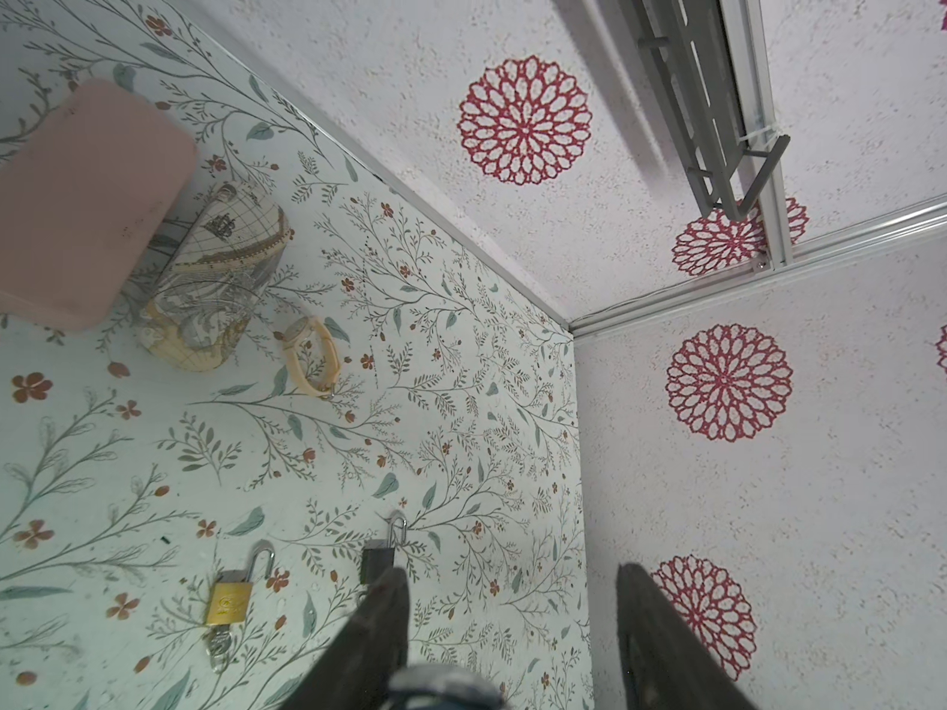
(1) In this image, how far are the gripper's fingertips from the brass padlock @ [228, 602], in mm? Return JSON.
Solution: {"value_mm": 306}
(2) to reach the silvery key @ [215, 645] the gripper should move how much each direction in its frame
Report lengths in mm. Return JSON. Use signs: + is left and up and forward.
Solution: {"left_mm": 210, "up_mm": -210, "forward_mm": 109}
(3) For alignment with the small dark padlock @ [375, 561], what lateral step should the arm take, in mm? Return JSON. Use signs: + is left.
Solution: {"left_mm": 133}
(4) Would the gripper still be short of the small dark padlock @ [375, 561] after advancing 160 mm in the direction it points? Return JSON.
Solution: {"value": true}
